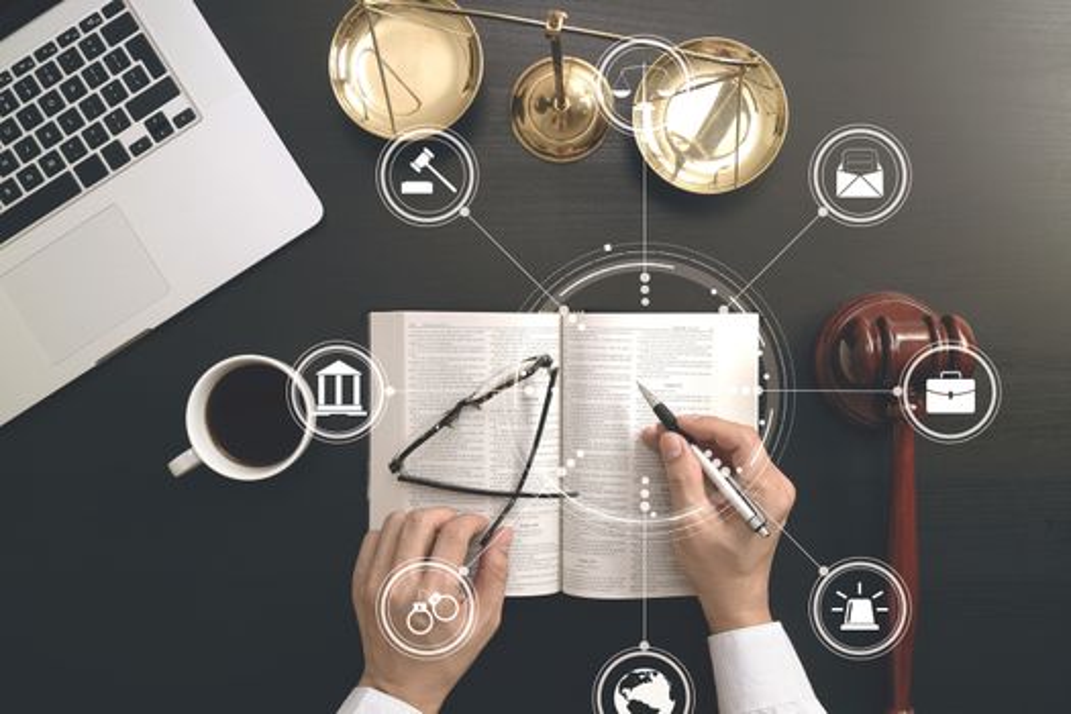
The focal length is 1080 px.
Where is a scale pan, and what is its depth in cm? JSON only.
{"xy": [710, 117], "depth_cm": 71.9}
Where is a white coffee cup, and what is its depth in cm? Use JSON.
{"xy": [205, 435], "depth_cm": 69.6}
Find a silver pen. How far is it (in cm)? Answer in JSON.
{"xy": [710, 468], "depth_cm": 71.1}
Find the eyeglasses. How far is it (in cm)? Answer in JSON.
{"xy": [476, 404], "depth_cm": 72.3}
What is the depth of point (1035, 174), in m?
0.749
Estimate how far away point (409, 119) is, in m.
0.720
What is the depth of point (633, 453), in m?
0.721
